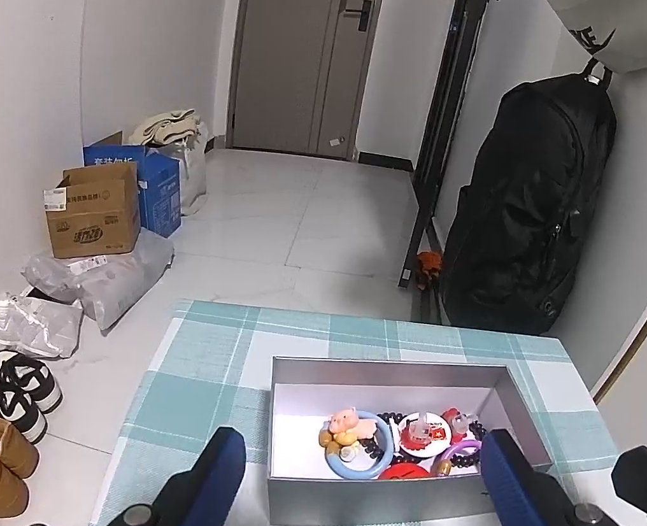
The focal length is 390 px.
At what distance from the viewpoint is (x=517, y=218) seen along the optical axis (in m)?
0.490

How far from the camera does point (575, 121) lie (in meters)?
0.417

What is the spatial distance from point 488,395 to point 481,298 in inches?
12.07

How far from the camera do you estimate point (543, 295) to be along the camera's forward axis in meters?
0.505

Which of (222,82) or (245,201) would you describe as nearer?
(245,201)

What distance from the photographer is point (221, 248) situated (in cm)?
136.7

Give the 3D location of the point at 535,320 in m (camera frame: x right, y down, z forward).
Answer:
(0.308, 0.075, 0.509)

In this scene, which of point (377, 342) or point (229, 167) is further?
point (229, 167)

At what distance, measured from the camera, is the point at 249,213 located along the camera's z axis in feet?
5.427

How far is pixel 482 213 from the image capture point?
1.876ft

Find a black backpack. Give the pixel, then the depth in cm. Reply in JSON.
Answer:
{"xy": [533, 203], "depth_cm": 46.5}

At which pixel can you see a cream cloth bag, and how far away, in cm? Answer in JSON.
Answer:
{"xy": [174, 127], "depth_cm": 131.0}

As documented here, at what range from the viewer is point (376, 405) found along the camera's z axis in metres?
0.288

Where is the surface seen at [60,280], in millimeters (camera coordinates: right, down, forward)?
(-741, 11, 925)

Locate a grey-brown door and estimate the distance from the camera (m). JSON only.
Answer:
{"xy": [311, 31], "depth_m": 2.132}

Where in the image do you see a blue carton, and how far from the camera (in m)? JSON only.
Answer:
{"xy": [161, 190], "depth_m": 1.265}

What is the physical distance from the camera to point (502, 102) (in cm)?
57.0

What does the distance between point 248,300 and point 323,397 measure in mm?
871

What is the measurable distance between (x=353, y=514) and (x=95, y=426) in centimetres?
73.2

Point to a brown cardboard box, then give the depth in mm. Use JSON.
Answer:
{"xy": [94, 219], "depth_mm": 963}

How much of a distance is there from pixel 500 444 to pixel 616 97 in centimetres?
61.1

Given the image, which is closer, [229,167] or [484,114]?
[484,114]

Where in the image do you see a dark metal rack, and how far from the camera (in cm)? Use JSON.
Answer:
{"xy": [457, 95], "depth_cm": 93.1}
